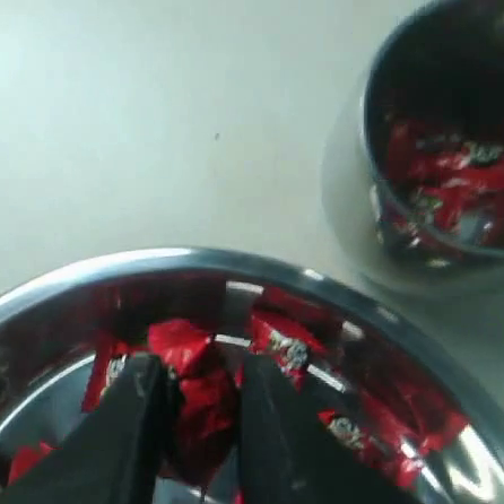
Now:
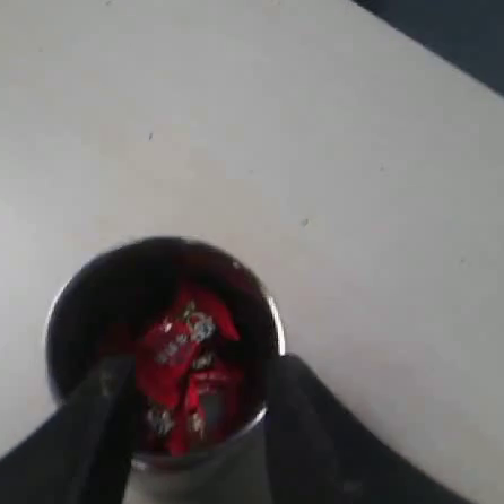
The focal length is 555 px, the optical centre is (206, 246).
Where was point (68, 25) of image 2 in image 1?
out of view
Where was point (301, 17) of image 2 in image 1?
out of view
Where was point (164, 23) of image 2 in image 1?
out of view
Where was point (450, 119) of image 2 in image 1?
out of view
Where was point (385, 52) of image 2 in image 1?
out of view
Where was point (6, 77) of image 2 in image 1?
out of view
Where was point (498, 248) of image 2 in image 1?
out of view
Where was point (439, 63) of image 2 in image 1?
out of view
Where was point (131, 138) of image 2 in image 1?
out of view
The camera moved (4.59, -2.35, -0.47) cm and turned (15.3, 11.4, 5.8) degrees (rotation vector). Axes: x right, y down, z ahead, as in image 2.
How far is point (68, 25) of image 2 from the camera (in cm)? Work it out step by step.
In image 1: out of view, so can't triangulate
Depth by eye ≈ 30.7 cm
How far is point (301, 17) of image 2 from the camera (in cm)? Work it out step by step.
In image 1: out of view, so can't triangulate
Depth by eye ≈ 31.8 cm
